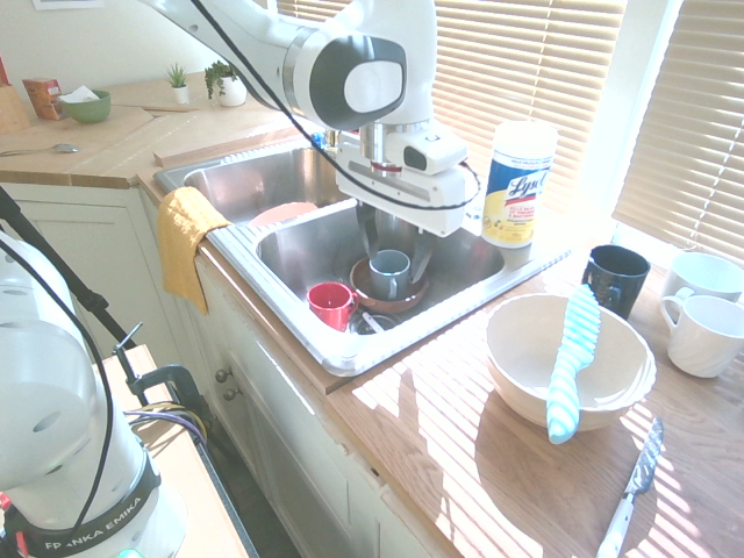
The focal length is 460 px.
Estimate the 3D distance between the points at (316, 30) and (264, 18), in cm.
9.0
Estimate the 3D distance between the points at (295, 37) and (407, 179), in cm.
19.8
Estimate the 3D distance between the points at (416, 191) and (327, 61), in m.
0.191
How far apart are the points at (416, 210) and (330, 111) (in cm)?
17.7
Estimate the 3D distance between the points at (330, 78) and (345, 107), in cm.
2.9
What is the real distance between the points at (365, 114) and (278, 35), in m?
0.115
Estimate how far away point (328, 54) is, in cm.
39.9
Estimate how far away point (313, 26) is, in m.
0.418
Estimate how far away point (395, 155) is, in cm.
51.3
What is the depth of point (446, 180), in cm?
50.0
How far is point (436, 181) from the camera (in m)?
0.505
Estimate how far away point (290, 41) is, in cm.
42.6
